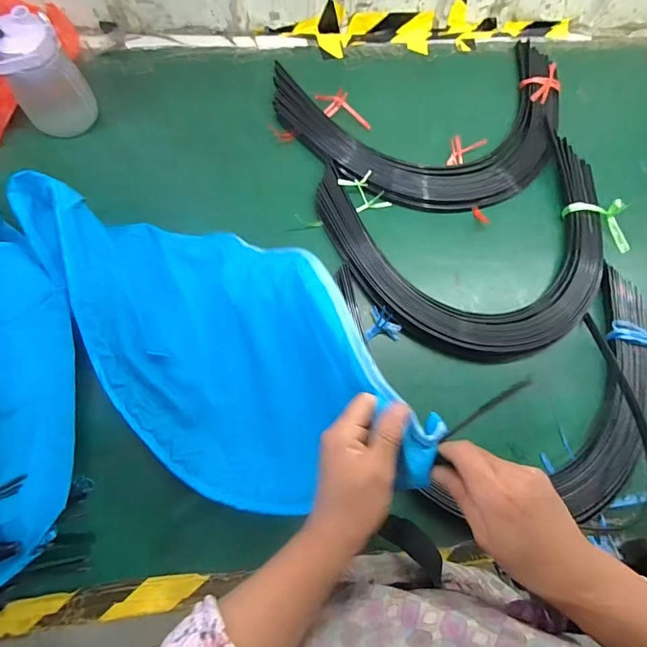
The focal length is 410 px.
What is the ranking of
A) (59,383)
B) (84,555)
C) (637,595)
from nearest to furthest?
(637,595)
(84,555)
(59,383)

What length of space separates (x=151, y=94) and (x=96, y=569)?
810 mm

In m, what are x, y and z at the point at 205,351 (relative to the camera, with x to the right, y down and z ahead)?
(-0.167, 0.039, 0.586)

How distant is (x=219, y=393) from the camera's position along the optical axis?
1.892ft

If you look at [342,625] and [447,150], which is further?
[447,150]

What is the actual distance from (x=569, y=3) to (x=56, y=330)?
117.4cm

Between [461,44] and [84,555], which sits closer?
[84,555]

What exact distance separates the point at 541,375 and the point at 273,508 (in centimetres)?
45.5

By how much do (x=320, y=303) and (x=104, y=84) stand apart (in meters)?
0.686

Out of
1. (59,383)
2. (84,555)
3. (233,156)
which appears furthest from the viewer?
(233,156)

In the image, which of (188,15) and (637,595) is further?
(188,15)

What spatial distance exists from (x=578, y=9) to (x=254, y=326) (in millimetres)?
974

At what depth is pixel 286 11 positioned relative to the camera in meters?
0.818

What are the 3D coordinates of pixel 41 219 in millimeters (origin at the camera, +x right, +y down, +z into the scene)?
(-404, -150, 587)

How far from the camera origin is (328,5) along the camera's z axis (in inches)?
32.23

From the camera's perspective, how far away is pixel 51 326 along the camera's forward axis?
625 mm

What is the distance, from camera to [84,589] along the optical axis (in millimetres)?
528

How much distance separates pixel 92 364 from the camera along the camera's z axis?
59.7cm

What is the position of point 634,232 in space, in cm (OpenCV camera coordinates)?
(55.3, -16.3, 73.2)

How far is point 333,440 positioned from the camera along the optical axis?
0.338 meters

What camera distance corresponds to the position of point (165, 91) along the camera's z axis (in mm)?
802

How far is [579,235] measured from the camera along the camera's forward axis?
728mm

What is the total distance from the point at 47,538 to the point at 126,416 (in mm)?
162
